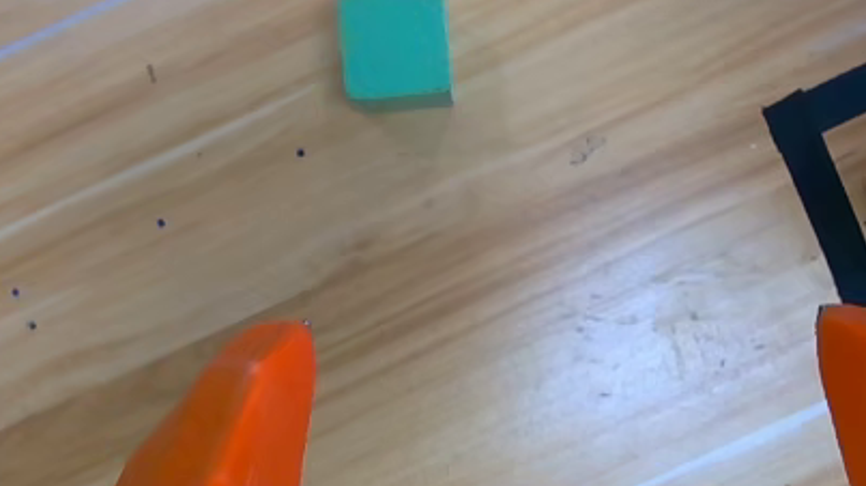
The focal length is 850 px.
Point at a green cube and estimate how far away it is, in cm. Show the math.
Position in the image: (394, 41)
Opposite edges: (337, 51), (447, 44)
Span in the image = √((447 − 337)² + (51 − 44)²) = 110 px
Actual span ≈ 4.1 cm
Depth = focal length × actual span ÷ span in the image = 850 × 4.1 ÷ 110 = 31.7 cm
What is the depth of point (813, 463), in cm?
38.1
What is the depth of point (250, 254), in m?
0.363
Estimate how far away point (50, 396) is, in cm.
36.5
